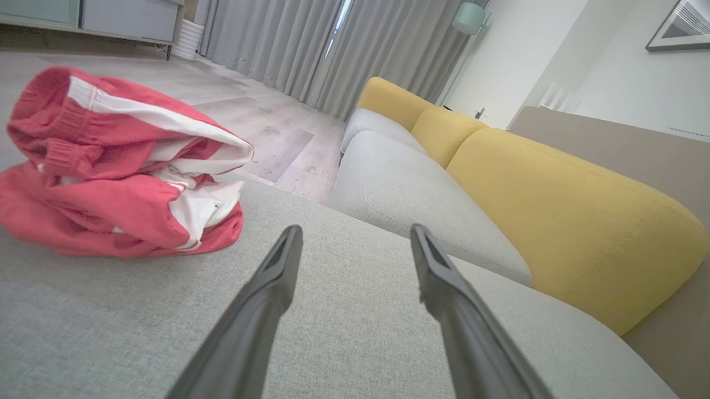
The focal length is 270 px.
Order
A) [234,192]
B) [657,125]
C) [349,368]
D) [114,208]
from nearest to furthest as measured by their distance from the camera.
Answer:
[114,208] → [349,368] → [234,192] → [657,125]

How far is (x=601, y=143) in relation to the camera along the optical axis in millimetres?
1115

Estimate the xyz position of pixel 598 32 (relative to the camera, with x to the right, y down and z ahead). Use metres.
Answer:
(1.470, -1.084, 1.546)

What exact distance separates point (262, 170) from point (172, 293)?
119.6cm

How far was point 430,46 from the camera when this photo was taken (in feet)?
10.714

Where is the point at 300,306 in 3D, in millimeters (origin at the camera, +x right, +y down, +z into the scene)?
(-50, 86, 245)

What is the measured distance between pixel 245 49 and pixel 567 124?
347.4cm

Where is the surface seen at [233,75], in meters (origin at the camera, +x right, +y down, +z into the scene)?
(-1.407, -1.587, 3.097)

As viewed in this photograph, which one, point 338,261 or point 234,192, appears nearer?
point 234,192

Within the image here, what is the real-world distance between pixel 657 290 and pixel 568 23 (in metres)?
1.720

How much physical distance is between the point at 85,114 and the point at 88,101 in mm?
11

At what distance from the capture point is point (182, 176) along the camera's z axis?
0.262 metres

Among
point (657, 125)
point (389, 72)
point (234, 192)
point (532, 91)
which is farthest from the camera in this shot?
point (389, 72)

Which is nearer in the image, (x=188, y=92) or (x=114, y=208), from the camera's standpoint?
(x=114, y=208)

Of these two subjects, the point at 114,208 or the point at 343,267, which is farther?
the point at 343,267

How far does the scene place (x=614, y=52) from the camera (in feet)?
4.954

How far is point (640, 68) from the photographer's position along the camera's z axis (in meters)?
1.321

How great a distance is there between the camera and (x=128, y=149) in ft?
0.697

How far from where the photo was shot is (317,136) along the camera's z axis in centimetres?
234.1

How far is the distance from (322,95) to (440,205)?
3.168m

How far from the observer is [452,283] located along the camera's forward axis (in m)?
0.075

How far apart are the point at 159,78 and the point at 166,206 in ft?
7.537

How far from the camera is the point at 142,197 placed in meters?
0.186
